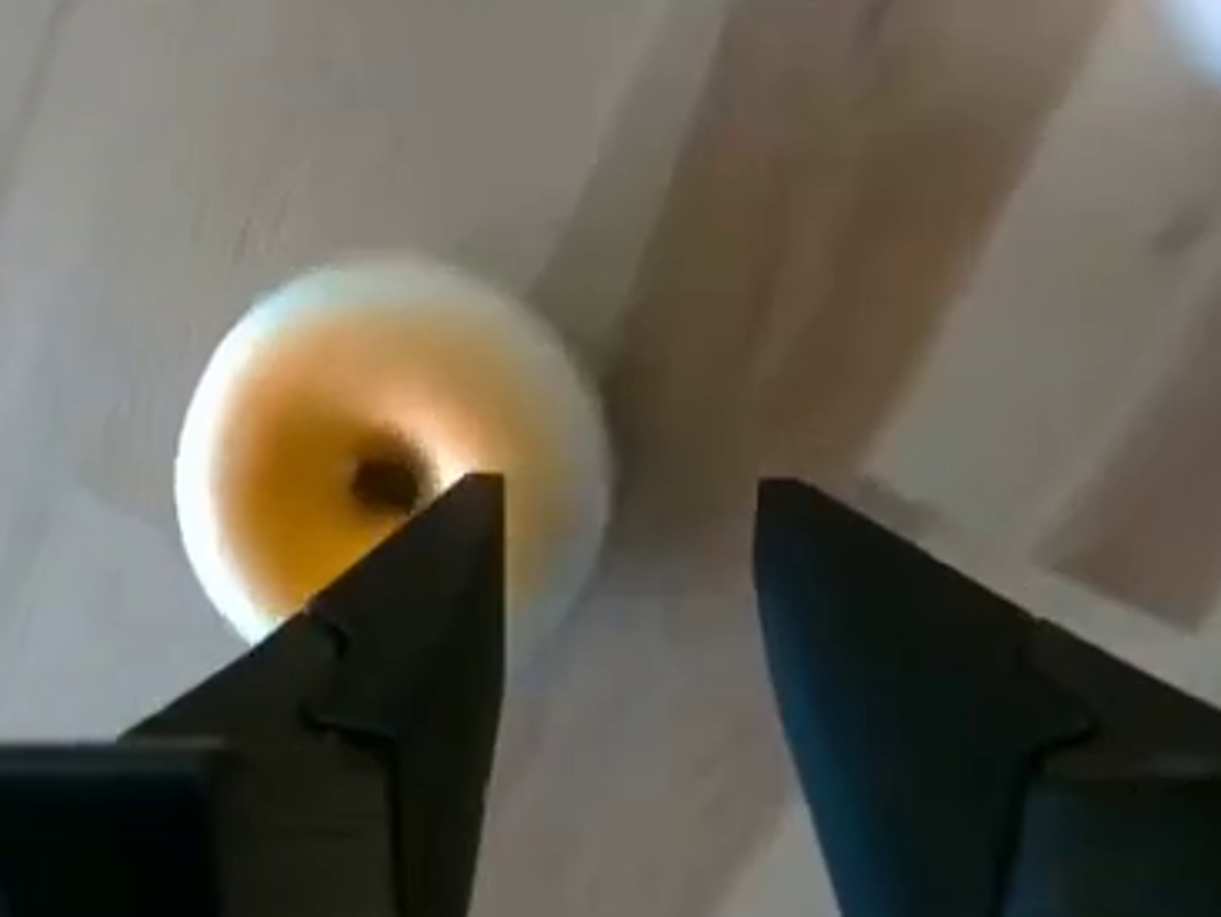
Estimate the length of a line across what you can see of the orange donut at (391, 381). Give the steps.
Actual span ≈ 4.8 cm
Edge pixels: (184, 435), (609, 472)
Apparent span = √((609 − 184)² + (472 − 435)²) = 427 px
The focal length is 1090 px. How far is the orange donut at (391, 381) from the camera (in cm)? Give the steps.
Depth = focal length × actual span ÷ apparent span = 1090 × 4.8 ÷ 427 = 12.3 cm
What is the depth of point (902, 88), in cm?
12.1
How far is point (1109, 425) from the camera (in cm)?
12.3
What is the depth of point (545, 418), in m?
0.119
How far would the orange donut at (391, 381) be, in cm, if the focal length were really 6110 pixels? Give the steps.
Depth = focal length × actual span ÷ apparent span = 6110 × 4.8 ÷ 427 = 68.7 cm
